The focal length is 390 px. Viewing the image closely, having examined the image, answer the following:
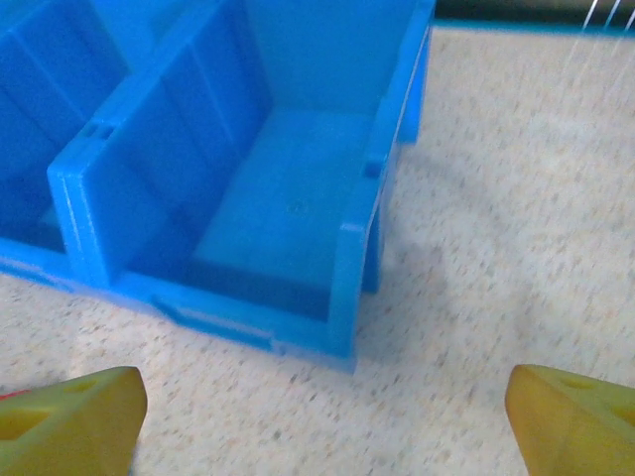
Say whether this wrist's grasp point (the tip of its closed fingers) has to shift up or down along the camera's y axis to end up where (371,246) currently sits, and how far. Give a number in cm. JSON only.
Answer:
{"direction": "up", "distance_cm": 3.2}

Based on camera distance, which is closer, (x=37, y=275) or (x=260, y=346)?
(x=260, y=346)

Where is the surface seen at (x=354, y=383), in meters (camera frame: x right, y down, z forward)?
(0.021, 0.082, 0.226)

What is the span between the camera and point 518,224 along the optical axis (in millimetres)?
268

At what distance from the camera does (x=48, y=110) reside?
1.037 ft

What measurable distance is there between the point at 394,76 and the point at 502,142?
15.8 centimetres

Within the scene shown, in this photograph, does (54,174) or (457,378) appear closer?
(54,174)

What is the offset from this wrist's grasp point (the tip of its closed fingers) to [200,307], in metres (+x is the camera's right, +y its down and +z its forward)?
(-0.064, 0.000, 0.112)

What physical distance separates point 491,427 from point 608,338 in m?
0.09

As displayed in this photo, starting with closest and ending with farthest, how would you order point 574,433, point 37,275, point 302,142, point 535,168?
point 574,433
point 37,275
point 535,168
point 302,142

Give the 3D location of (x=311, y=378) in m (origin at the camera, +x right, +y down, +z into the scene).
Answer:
(-0.005, 0.081, 0.231)

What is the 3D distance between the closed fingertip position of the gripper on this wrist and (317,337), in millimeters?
93

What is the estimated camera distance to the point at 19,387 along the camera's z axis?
0.826 ft

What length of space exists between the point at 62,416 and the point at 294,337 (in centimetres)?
12.7

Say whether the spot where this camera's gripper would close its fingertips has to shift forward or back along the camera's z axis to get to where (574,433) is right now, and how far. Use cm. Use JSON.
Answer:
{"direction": "back", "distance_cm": 2.3}

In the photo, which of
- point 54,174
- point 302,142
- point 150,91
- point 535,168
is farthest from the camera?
point 302,142

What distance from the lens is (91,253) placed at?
0.21m

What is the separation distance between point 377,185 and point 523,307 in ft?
0.47

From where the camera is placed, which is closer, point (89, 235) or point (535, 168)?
point (89, 235)

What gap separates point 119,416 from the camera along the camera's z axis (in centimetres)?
8.3

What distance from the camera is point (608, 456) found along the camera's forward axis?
62mm

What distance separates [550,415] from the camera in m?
0.08

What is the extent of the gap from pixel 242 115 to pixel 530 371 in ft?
0.95

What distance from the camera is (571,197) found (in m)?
0.27

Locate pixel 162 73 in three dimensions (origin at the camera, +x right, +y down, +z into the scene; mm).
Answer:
(-92, -99, 226)

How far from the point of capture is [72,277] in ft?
0.73

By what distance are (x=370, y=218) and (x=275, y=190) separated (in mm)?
169
